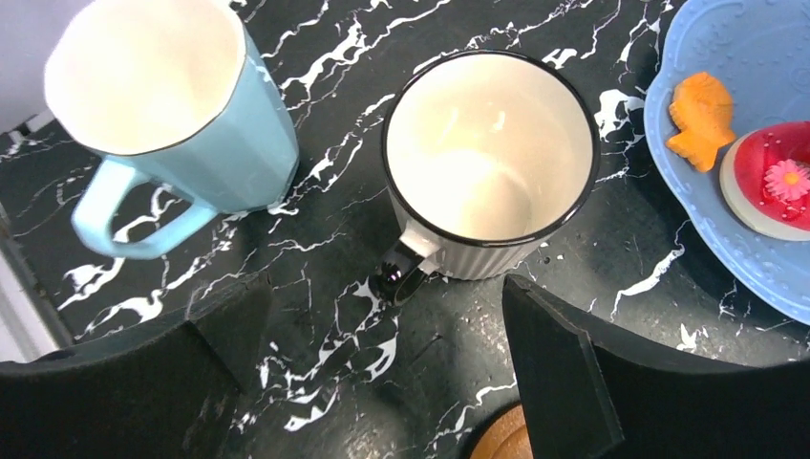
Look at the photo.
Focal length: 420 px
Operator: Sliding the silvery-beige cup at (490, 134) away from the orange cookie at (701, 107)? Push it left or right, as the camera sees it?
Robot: Left
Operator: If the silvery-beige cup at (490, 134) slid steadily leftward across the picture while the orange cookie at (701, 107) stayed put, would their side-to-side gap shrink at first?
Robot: No
